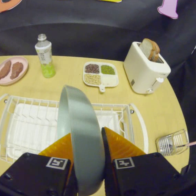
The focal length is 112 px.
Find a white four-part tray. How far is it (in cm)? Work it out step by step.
Location: (100, 74)
Endpoints: (82, 75), (118, 78)
Size in the image = sqrt((118 - 82)^2 + (78 - 75)^2) = 36 px
Real size: about 17.0 cm
Distance from the camera = focal length * real size / size in the image = 112 * 17.0 / 36 = 52.9 cm
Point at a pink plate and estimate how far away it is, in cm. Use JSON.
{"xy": [10, 70], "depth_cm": 46.4}
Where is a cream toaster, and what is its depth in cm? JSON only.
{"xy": [145, 69], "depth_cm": 38.3}
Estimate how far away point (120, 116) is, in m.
0.39
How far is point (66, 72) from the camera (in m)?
0.53
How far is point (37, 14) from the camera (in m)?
0.42
